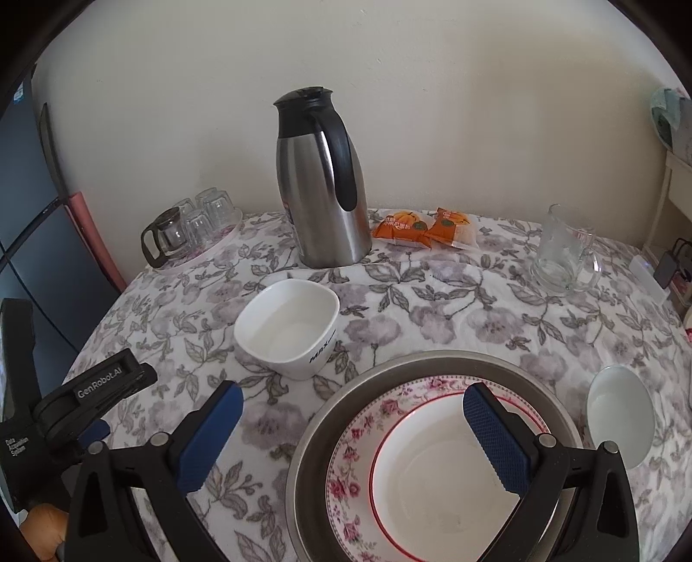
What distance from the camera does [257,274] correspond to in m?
0.44

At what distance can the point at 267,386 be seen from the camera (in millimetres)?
286

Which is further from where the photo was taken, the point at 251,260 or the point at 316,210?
the point at 251,260

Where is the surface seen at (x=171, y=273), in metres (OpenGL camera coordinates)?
(-0.408, 0.072, -0.502)

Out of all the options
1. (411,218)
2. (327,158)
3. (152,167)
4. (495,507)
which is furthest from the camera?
(152,167)

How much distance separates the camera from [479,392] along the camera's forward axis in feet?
0.31

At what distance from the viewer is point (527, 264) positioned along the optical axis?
358 millimetres

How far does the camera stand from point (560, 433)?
147mm

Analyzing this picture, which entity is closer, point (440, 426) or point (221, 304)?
point (440, 426)

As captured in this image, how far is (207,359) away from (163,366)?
0.09 m

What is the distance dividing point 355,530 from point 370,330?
0.23m

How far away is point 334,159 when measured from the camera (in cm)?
26.2

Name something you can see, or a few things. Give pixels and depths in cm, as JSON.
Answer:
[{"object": "steel thermos jug", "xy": [322, 181], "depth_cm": 32.3}, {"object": "table", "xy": [454, 311], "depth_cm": 32.2}, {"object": "square white bowl", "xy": [287, 329], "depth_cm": 33.6}]

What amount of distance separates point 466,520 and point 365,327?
0.24 meters

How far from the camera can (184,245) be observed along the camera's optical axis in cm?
52.5

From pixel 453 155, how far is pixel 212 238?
1.790ft

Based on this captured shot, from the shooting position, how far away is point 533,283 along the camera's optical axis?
0.33m

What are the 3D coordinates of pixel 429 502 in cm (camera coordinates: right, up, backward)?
(6.1, -15.5, -16.0)
